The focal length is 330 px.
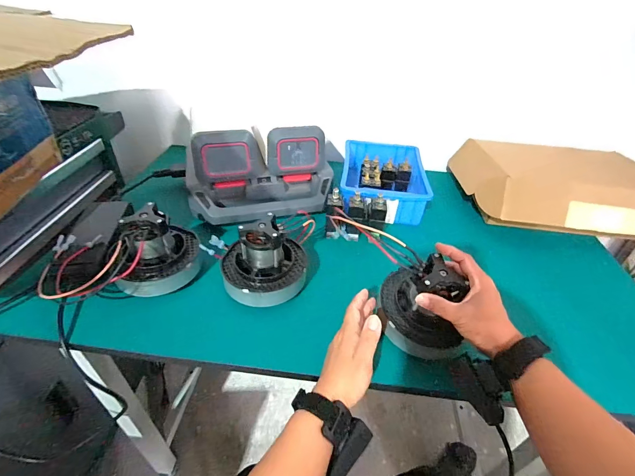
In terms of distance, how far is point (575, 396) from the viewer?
0.31 m

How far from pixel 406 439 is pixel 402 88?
111.3 centimetres

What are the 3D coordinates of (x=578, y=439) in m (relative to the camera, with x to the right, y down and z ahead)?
(0.235, 0.180, 0.295)

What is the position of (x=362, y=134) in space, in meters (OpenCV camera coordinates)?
(0.156, -0.356, 1.115)

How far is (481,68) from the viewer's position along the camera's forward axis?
0.96 meters

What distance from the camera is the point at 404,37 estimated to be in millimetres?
979

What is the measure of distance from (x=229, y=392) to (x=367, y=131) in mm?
984

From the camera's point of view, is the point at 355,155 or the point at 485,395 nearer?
the point at 485,395

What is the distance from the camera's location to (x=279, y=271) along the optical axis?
494 millimetres

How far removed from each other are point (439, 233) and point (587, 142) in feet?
1.98

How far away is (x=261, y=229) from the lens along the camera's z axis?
45.8 centimetres

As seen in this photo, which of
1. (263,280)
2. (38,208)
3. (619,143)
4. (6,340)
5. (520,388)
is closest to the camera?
(520,388)

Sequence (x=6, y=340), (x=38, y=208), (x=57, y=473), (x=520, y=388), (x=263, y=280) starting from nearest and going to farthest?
(x=520, y=388) → (x=263, y=280) → (x=6, y=340) → (x=38, y=208) → (x=57, y=473)

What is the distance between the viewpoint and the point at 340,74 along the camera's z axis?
40.89 inches

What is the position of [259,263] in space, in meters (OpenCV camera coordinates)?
(-0.083, 0.036, 0.482)

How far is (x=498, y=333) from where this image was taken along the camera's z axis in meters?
0.36

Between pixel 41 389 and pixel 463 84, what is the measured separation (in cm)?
128.0

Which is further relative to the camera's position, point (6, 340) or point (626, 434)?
point (6, 340)

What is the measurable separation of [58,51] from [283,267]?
342 mm

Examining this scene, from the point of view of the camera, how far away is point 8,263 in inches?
21.45

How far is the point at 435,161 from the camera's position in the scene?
1.11 meters

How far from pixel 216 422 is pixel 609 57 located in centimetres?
147.1
